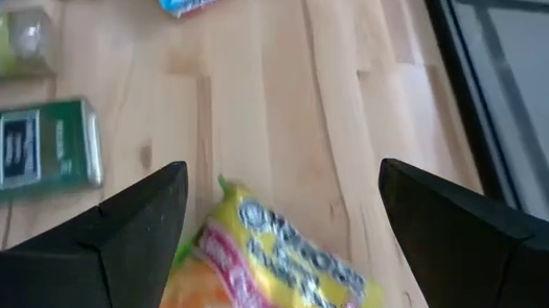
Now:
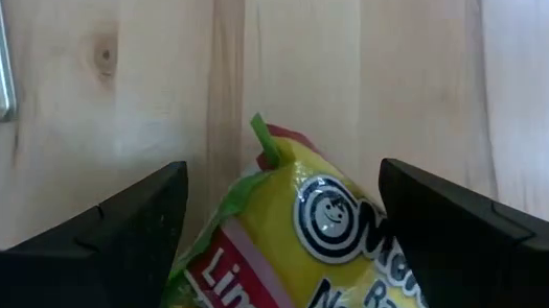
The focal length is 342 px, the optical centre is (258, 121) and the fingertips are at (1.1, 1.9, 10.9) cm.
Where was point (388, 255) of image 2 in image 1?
[280, 229]
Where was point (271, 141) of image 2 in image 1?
[226, 185]
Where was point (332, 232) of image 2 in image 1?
[255, 220]
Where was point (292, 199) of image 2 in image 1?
[236, 209]
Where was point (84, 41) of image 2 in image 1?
[135, 150]
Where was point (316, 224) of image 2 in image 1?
[247, 217]
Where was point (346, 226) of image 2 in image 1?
[261, 218]
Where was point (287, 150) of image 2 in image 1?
[233, 189]
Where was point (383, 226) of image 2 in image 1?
[278, 218]
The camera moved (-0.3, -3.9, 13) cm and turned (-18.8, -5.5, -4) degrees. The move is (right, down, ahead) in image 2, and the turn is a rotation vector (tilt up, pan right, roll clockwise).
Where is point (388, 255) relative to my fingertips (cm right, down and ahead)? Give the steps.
Same point in image 1: (280, 229)
Lens distortion: small
Corrected for the turn = (280, 229) rotated by (18.8, 5.5, 4) degrees = (308, 116)
Parallax in y = 116 - 255 = -139 px
Pixels from centre = 116 - 121 = -5 px
Depth = (focal length * move down - pixels from centre * move ahead) / parallax = (342 * (-3.9) - (-5) * 13) / (-139) = (-1333.8 - (-65)) / (-139) = -1268.8 / (-139) = 9.1 cm
Right of the camera = (x - centre x) * depth / focal length = (388 - 258) * 9.1 / 342 = 3.5 cm
Down from the camera = (y - centre y) * depth / focal length = (255 - 121) * 9.1 / 342 = 3.6 cm
From the fingertips = (right, down, depth) - fingertips = (3.5, 3.6, 9.1) - (1.1, 1.9, 10.9) = (2.4, 1.7, -1.8) cm
Would closing now pinch that exact spot? maybe
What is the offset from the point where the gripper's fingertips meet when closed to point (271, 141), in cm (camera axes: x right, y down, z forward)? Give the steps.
Same point in image 1: (226, 185)
Lens distortion: small
Corrected for the turn = (226, 185) rotated by (18.8, 5.5, 4) degrees = (259, 70)
Parallax in y = 70 - 141 = -71 px
Pixels from centre = 70 - 121 = -51 px
Depth = (focal length * move down - pixels from centre * move ahead) / parallax = (342 * (-3.9) - (-51) * 13) / (-71) = (-1333.8 - (-663)) / (-71) = -670.8 / (-71) = 9.4 cm
Right of the camera = (x - centre x) * depth / focal length = (271 - 258) * 9.4 / 342 = 0.4 cm
Down from the camera = (y - centre y) * depth / focal length = (141 - 121) * 9.4 / 342 = 0.5 cm
From the fingertips = (right, down, depth) - fingertips = (0.4, 0.5, 9.4) - (1.1, 1.9, 10.9) = (-0.7, -1.4, -1.5) cm
Would closing now pinch that exact spot? maybe
